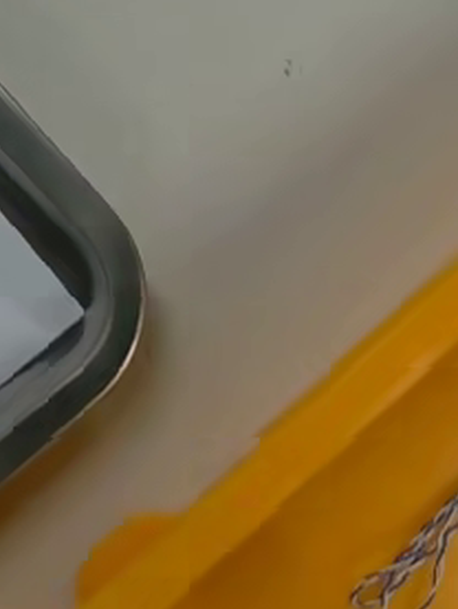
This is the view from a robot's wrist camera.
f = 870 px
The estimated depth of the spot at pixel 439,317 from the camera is 0.233m.
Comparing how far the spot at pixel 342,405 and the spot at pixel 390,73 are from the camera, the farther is the spot at pixel 390,73.
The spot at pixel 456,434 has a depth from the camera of 0.302m.
